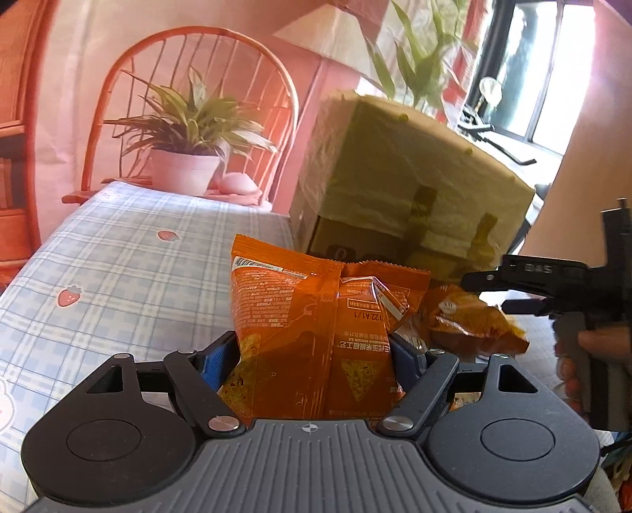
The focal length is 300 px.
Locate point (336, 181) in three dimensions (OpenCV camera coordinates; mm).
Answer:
(27, -87, 289)

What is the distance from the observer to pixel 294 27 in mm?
421

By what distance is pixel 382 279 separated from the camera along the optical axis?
0.161m

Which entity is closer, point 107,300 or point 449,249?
point 107,300

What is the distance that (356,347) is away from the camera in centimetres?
12.2

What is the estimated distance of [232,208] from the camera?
0.468 meters

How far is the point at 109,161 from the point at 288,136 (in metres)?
0.362

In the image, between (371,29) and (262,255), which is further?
(371,29)

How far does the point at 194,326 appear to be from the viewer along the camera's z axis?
9.20 inches

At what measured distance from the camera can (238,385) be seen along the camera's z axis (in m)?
0.115

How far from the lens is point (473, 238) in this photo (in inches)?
13.36

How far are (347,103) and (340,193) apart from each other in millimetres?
97

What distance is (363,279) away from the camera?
0.149 metres

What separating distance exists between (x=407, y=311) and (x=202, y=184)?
0.502m

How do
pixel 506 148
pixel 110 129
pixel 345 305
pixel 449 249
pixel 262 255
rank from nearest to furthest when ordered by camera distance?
pixel 345 305 → pixel 262 255 → pixel 449 249 → pixel 110 129 → pixel 506 148

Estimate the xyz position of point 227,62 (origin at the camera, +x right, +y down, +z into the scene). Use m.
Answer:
(-0.147, -0.366, 0.419)

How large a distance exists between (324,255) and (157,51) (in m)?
0.448

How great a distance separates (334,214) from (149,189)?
0.395 meters

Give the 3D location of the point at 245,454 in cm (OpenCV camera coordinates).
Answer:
(-1.3, 3.8, 4.9)

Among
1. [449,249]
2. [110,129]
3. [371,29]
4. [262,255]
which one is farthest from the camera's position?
[371,29]

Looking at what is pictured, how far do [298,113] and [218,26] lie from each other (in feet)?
0.809

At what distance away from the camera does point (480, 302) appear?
0.900 ft

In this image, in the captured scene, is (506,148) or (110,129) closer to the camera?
(110,129)
